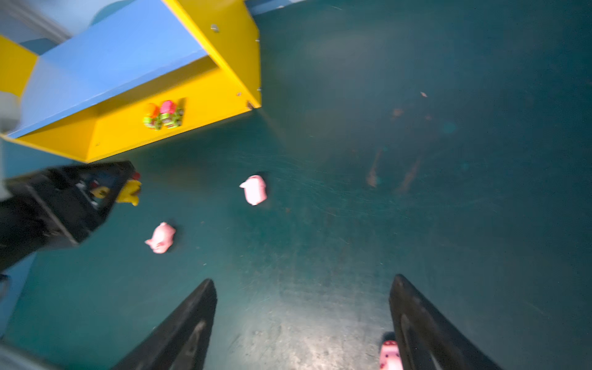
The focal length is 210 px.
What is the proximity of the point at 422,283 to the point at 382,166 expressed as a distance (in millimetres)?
146

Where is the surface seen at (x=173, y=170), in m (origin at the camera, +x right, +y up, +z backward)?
(-0.264, -0.001, -0.442)

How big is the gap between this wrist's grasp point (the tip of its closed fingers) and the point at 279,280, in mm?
234

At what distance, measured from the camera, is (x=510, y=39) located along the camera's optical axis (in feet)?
0.975

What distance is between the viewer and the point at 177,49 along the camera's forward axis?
12.15 inches

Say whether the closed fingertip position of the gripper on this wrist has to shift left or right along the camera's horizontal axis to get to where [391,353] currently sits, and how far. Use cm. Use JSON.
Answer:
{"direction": "right", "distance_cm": 10.2}

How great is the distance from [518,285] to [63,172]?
1.511ft

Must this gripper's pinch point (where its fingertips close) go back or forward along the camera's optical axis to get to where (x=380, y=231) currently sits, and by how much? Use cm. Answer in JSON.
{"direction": "forward", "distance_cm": 18.5}

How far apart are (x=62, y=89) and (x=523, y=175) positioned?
0.751 m

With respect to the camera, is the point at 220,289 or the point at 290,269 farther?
the point at 220,289

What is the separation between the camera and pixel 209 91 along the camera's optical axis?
461mm

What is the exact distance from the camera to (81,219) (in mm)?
189

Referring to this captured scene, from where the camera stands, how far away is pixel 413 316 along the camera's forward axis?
7.6 centimetres

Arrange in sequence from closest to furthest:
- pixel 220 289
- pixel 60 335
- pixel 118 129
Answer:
pixel 220 289, pixel 60 335, pixel 118 129

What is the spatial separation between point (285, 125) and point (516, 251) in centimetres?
34.4

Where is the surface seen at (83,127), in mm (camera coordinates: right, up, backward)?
(-550, 102, -530)

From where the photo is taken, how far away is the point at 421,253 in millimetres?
258

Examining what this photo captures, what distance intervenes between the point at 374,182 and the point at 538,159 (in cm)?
18.7

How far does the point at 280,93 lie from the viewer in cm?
40.6

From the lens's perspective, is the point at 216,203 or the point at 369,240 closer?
the point at 369,240

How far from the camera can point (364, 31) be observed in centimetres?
38.5

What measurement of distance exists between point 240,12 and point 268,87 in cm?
13.7

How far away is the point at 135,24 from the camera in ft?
1.238

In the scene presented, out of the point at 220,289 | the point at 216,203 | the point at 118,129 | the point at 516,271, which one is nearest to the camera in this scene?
the point at 516,271

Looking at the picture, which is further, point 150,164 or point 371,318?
point 150,164

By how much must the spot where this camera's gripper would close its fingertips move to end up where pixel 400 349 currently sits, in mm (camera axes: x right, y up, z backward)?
(44, -20, 8)

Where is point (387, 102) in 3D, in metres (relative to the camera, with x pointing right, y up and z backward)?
(0.143, 0.101, -0.330)
